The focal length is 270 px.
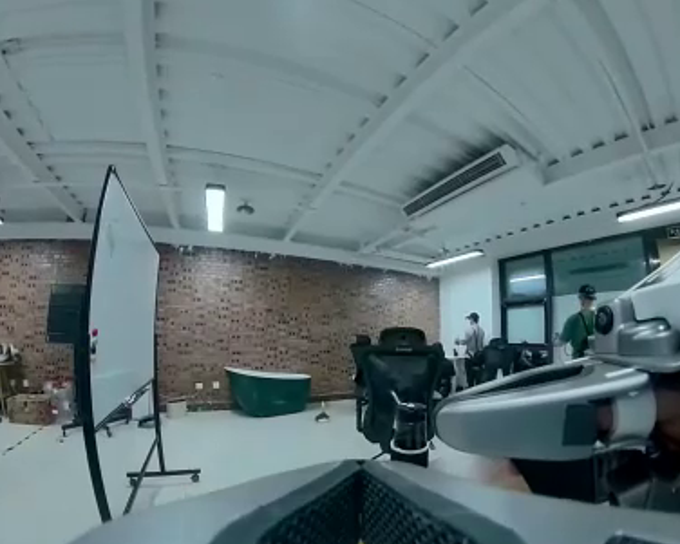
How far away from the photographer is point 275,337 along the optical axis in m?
4.264

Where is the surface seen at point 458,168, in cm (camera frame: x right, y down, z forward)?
(127.4, -117.7, 288.1)

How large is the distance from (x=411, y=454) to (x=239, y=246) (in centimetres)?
433.2

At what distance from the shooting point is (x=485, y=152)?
8.377 feet

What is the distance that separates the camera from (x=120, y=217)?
97.5 cm

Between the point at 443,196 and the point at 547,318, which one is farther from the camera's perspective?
the point at 547,318

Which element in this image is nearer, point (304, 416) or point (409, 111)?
point (409, 111)

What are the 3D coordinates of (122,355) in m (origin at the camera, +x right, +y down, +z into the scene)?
(-0.978, 0.322, 1.007)

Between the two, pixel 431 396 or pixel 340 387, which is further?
pixel 340 387

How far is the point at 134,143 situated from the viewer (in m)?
2.361

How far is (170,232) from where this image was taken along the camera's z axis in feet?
12.913

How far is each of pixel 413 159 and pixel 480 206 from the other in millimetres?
1431

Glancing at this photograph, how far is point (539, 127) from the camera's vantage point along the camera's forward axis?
2054 mm

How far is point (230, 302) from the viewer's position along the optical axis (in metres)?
4.107

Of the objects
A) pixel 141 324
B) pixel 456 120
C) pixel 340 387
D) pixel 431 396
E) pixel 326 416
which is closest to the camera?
pixel 141 324

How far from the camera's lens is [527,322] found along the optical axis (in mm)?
4316

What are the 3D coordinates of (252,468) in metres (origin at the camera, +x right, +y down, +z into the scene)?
(-0.787, 1.645, 1.896)

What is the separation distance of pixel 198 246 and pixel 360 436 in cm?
361.2

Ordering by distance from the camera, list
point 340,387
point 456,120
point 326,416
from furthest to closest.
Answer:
point 340,387 > point 326,416 > point 456,120

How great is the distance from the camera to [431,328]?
18.760 ft

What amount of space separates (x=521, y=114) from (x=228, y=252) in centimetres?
412.1

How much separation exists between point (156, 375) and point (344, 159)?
2.469 m

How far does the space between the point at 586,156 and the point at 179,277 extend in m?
5.278
